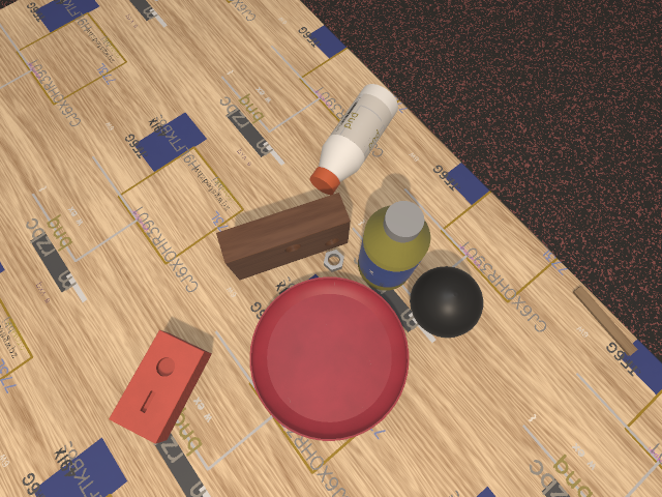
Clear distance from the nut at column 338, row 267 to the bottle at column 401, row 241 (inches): 0.6
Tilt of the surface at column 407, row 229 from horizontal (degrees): 0
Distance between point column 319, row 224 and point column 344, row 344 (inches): 4.8
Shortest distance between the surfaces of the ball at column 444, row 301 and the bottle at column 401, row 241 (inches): 0.3
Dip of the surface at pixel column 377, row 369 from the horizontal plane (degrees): 0
